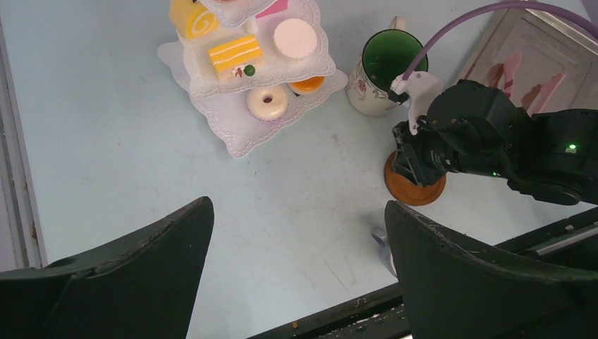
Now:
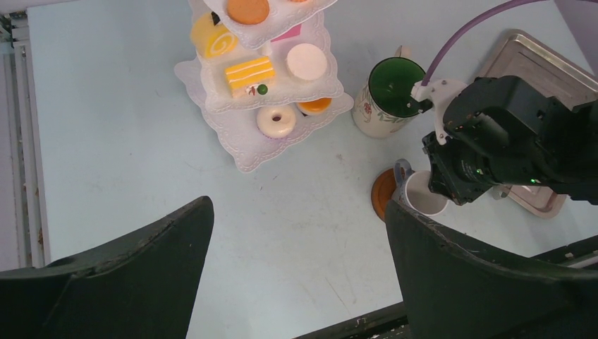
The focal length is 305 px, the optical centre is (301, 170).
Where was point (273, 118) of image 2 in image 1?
[264, 99]
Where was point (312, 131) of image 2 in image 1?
[305, 111]
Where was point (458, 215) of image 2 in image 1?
[457, 192]
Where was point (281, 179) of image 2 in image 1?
[275, 162]
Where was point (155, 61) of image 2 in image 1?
[137, 44]
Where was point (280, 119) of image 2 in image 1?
[271, 101]
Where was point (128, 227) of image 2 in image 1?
[122, 218]
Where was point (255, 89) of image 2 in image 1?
[242, 70]
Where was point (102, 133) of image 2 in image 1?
[88, 123]
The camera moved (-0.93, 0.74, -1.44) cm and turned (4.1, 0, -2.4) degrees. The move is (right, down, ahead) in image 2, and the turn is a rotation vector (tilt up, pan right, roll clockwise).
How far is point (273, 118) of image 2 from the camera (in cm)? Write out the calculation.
Same point in image 1: (264, 99)
Lens distortion: small
With the camera's turn undone = (264, 99) rotated by (-4.1, 0, 2.4) degrees = (267, 120)
Parallax in x = 267 − 273 = -6 px, too small to triangulate
Depth by eye ≈ 53.7 cm
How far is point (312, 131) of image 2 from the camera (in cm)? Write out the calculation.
Same point in image 1: (305, 111)
Lens distortion: small
With the camera's turn undone = (305, 111) rotated by (-4.1, 0, 2.4) degrees = (307, 134)
Parallax in x = 307 − 312 = -5 px, too small to triangulate
Depth by eye ≈ 54.5 cm
